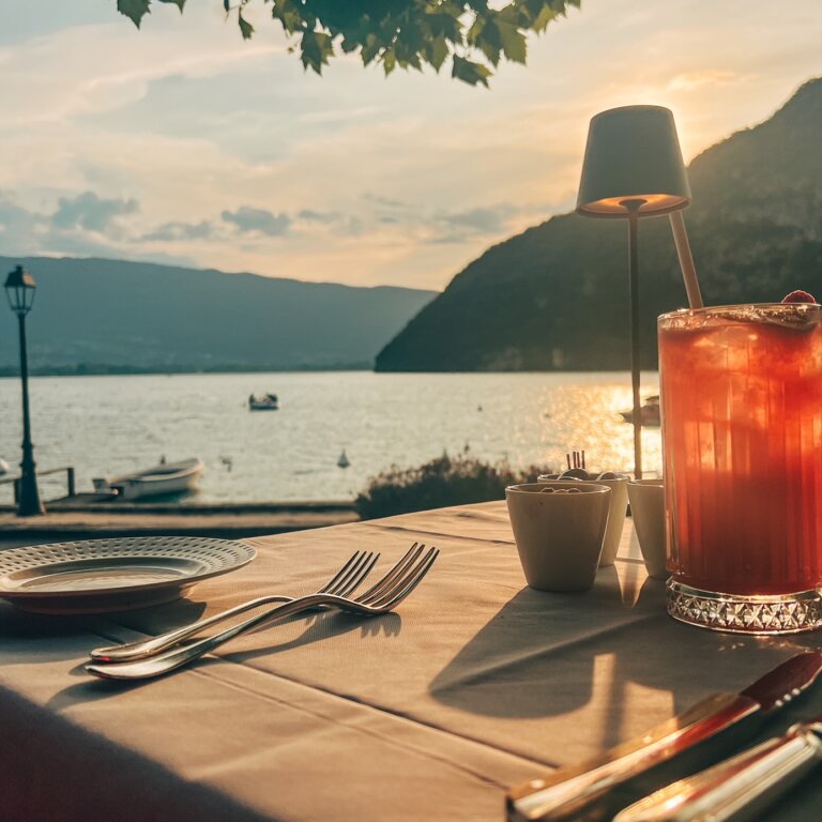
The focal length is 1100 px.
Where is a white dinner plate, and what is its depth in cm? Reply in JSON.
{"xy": [95, 573], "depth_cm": 64.4}
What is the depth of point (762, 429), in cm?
54.0
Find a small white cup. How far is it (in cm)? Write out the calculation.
Location: (559, 533)
Edges: (554, 483), (563, 591)
Size in the image = √((563 - 554)² + (591 - 483)²) = 108 px
Actual size ≈ 6.0 cm
Depth = focal length × actual size / size in the image = 1100 × 6.0 / 108 = 61.1 cm
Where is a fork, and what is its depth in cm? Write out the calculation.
Location: (362, 606)
Edges: (89, 672), (430, 566)
Size in the image = √((430 - 89)² + (672 - 566)²) = 357 px
Actual size ≈ 18.3 cm
Depth = focal length × actual size / size in the image = 1100 × 18.3 / 357 = 56.4 cm
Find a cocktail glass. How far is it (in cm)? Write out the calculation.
Location: (746, 467)
Edges: (740, 306), (754, 632)
Size in the image = √((754 - 740)² + (632 - 306)²) = 326 px
Actual size ≈ 16.1 cm
Depth = focal length × actual size / size in the image = 1100 × 16.1 / 326 = 54.3 cm
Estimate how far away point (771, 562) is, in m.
0.532
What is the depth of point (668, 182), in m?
0.778
